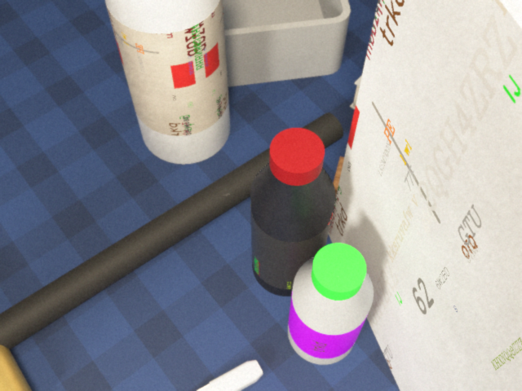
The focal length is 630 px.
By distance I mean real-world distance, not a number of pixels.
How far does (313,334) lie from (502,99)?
21.6 cm

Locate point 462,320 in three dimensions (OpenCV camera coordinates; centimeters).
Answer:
(9.6, 6.0, 30.1)

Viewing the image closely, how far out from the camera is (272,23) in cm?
60.0

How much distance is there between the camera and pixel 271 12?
607mm

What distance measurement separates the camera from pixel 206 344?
1.469 ft

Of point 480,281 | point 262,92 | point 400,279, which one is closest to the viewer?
point 480,281

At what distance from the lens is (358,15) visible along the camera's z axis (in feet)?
2.002

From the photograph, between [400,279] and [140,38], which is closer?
[400,279]

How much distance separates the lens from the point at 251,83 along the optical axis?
0.566 m

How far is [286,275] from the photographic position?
1.416 feet

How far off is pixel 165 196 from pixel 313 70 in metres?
0.177

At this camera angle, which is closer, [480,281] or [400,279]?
[480,281]

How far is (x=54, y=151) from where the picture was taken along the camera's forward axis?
52.9 centimetres

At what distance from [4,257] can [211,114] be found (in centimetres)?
19.2

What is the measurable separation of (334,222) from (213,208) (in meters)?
0.092

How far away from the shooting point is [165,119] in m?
0.472

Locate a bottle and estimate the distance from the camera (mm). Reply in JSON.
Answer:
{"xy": [329, 304], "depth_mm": 363}

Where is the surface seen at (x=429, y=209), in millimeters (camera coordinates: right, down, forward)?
(80, 7, 300)
